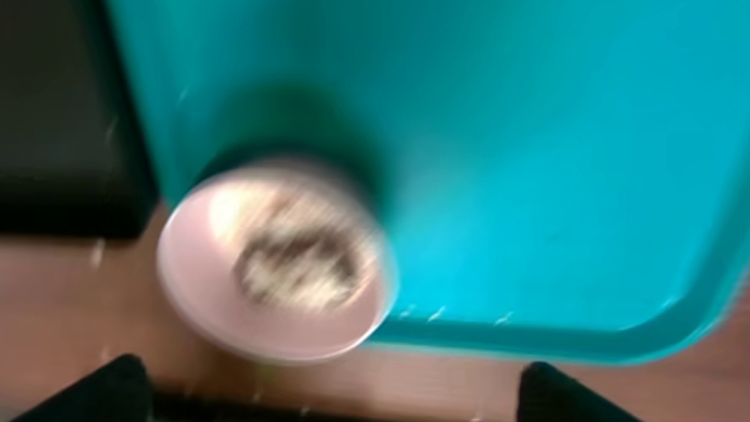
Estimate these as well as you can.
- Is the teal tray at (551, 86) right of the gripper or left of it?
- Right.
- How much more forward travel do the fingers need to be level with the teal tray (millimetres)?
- 150 millimetres.
